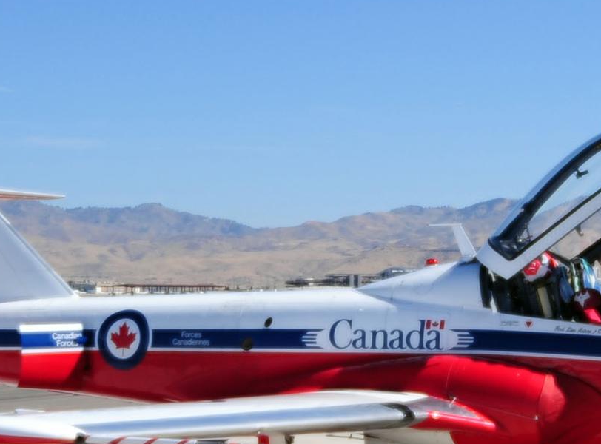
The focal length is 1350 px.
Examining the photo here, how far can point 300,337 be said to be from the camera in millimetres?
12280

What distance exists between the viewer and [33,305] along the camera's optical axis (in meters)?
13.6

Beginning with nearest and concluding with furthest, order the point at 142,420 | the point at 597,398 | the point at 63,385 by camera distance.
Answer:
the point at 142,420
the point at 597,398
the point at 63,385

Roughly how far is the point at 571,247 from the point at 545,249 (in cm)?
57

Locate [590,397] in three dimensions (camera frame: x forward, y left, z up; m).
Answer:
(11.10, -2.42, -1.46)

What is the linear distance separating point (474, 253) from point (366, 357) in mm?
1353

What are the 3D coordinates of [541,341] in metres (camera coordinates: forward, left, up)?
(11.39, -2.06, -1.02)

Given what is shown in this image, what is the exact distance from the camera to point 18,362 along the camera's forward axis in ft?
43.3

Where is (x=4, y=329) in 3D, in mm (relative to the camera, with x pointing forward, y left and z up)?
(13401, 2920, -1070)

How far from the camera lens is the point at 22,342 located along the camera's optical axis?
13109 millimetres

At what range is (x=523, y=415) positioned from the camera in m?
11.0

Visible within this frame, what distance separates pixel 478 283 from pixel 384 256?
3285cm

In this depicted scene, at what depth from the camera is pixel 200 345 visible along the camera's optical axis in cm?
1268

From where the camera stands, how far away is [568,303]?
11678mm

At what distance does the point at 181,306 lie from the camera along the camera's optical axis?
12996 millimetres

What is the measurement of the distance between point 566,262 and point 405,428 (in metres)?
2.28

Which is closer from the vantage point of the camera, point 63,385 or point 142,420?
point 142,420

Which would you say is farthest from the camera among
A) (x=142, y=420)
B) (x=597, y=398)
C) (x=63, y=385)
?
(x=63, y=385)

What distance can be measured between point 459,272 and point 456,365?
91 centimetres

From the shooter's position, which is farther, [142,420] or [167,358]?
[167,358]

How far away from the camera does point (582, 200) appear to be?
11.7 m

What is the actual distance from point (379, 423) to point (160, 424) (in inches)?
75.7
